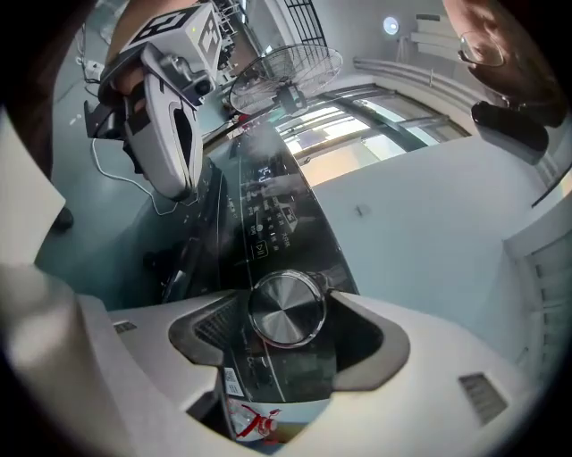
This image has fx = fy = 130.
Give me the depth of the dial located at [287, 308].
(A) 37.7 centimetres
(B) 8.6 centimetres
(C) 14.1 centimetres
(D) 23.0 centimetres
B
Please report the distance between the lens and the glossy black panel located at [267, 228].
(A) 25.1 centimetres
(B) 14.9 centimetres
B
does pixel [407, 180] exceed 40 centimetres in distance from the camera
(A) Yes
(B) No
A
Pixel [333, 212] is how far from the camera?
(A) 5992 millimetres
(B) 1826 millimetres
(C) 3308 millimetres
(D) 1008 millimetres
D
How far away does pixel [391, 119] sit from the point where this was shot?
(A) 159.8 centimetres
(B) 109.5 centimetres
A
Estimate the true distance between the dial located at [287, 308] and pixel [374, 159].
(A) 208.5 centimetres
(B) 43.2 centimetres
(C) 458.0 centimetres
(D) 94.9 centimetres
A
